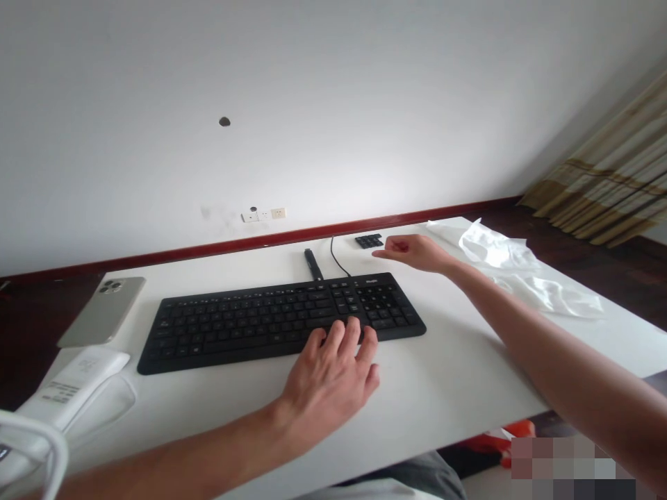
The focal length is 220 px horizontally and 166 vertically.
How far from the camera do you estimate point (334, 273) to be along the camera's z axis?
43.4cm

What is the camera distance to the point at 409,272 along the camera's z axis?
45.9 cm

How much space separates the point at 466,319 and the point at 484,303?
0.067 meters

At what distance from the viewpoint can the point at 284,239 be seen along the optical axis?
1420 millimetres

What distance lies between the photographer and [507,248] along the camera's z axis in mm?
542

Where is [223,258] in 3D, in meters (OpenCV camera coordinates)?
(-0.247, 0.024, 0.454)

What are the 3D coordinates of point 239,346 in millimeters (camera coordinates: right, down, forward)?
(-138, 187, 301)

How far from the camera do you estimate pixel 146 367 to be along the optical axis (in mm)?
270

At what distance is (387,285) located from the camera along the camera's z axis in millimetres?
415

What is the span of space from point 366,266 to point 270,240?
1.078m

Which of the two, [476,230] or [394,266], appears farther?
[476,230]

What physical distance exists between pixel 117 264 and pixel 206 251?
23.05 inches

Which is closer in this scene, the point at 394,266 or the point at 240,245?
the point at 394,266

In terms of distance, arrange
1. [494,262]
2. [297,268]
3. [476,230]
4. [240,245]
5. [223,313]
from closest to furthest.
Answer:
1. [223,313]
2. [297,268]
3. [494,262]
4. [476,230]
5. [240,245]

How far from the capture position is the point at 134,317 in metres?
0.338

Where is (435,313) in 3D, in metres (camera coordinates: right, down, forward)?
(0.166, 0.138, 0.383)

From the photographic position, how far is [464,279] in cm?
35.3

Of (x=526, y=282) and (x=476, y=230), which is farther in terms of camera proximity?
(x=476, y=230)

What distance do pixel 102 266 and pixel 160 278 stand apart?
136.1 cm

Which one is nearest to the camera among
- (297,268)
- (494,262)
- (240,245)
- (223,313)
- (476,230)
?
(223,313)

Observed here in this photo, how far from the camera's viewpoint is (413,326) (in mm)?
357

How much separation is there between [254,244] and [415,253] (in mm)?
1131

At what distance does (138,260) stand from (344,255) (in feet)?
4.524
